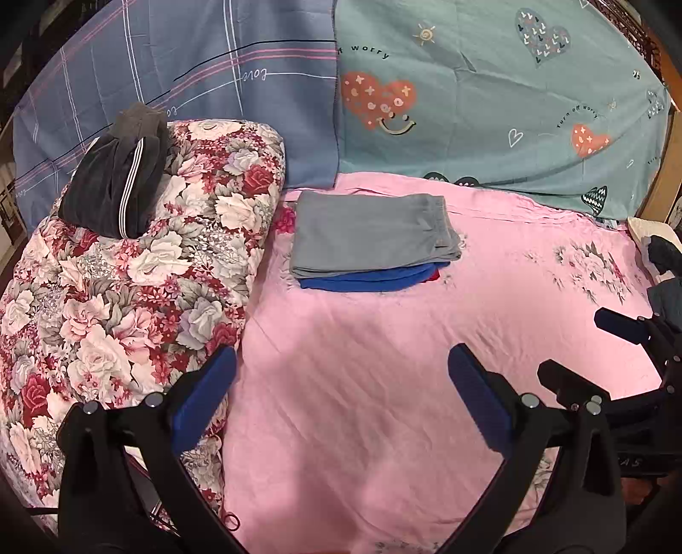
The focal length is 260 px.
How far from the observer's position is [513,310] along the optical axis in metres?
0.375

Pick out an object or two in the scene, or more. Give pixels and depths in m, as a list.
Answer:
- floral quilt roll [127,277]: 0.259 m
- pink bed sheet [383,383]: 0.312 m
- folded blue garment [366,281]: 0.386 m

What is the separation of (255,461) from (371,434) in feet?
0.471

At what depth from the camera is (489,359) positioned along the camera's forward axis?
32.4 cm

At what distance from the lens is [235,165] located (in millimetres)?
381

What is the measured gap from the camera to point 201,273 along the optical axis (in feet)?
0.956

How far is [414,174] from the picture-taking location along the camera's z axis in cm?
58.4

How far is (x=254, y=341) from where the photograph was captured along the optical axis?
0.342 m

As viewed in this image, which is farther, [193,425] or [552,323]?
[552,323]

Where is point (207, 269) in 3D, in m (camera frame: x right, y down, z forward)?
(-0.167, -0.003, 0.298)

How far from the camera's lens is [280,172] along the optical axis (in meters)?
0.468

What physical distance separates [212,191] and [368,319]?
30.5 cm

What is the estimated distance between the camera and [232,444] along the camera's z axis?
9.74 inches

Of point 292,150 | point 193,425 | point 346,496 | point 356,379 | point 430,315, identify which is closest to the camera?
point 193,425

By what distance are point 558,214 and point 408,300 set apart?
1.805 ft

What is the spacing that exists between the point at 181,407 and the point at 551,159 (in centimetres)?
78.5

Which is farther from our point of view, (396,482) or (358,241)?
(358,241)

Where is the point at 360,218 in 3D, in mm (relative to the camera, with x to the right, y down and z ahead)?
(32, -87, 424)
